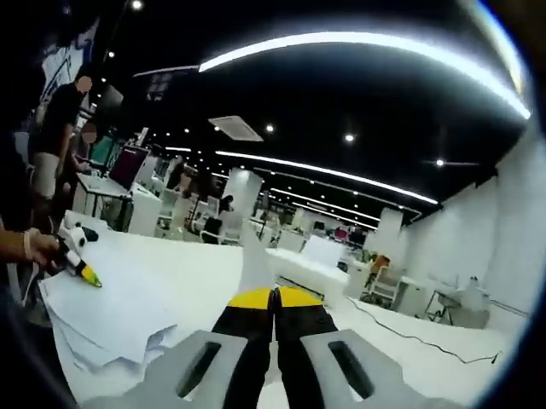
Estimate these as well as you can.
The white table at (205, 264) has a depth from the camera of 0.72 meters.
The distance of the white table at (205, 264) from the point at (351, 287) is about 2.88 meters.
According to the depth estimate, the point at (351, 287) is 2.74 meters from the camera.
